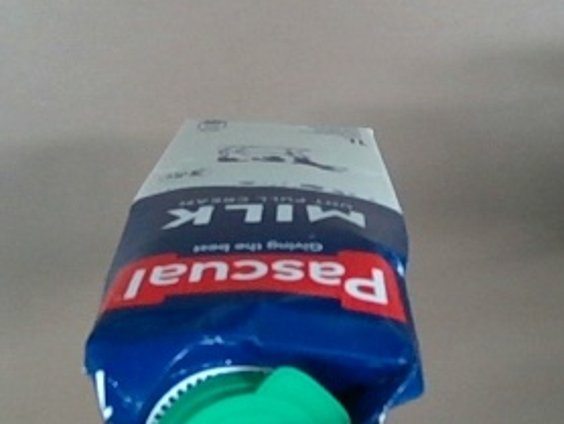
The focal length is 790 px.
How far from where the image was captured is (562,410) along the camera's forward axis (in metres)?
0.559

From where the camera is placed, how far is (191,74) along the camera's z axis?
0.496 m

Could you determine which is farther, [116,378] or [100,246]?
[100,246]

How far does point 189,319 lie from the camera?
13.1cm

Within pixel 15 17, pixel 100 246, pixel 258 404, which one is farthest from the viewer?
pixel 100 246

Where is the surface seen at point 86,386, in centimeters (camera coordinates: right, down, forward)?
(-13.3, 11.8, 54.2)

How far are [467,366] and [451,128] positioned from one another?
16.7 centimetres

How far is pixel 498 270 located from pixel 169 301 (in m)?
0.430

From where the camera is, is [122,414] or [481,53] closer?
[122,414]

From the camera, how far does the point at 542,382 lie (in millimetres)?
554

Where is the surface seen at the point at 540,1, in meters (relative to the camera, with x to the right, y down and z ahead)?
(0.165, -0.135, 0.492)

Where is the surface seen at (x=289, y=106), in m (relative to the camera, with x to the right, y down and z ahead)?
(0.005, -0.068, 0.502)

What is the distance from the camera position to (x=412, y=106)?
1.657 feet

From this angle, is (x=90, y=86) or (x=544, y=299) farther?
(x=544, y=299)

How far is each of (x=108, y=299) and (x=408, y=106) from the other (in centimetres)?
38.9

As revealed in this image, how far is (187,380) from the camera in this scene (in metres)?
0.129

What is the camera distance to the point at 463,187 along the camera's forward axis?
0.519m

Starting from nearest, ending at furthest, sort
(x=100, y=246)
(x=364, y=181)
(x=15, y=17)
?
(x=364, y=181)
(x=15, y=17)
(x=100, y=246)

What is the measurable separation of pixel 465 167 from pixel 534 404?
180 mm

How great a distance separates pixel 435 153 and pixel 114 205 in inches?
8.33

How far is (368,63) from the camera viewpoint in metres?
0.498

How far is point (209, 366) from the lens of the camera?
129 mm
